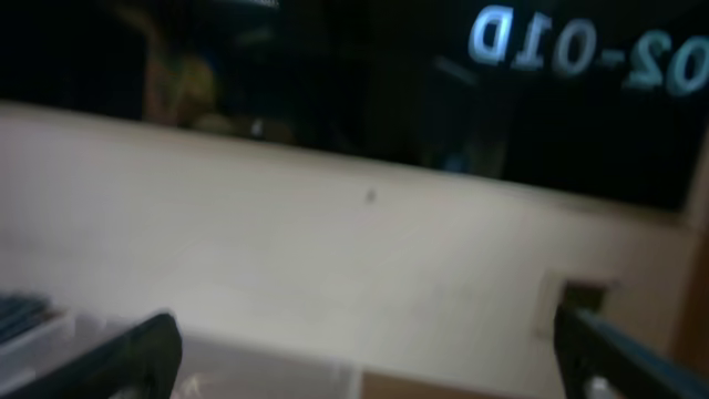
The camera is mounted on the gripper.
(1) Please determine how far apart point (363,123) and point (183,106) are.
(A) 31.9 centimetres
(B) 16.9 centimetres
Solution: A
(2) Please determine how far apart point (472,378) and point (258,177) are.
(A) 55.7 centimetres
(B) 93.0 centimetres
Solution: A
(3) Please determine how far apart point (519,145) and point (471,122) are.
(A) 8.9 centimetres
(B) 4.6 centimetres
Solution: A
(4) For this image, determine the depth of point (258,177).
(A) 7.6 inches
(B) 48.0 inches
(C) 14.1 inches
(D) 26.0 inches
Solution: D
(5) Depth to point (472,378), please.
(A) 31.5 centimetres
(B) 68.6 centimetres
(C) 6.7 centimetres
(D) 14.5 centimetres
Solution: B
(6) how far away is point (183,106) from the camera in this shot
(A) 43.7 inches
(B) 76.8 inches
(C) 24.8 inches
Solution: C
